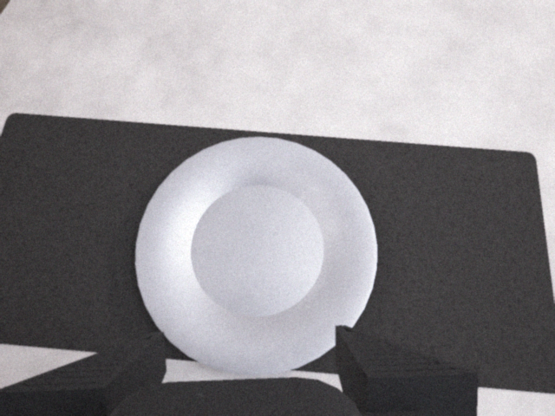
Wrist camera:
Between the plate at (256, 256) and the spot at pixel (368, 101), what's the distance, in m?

Best guess: 0.20 m.

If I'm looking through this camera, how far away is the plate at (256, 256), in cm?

Close to 34 cm.

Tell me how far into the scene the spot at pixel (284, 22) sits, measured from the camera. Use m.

The depth is 0.42 m.

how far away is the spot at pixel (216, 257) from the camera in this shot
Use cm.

Its depth is about 34 cm.

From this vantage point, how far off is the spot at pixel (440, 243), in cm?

Close to 34 cm.

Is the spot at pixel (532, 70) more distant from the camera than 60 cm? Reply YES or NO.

NO

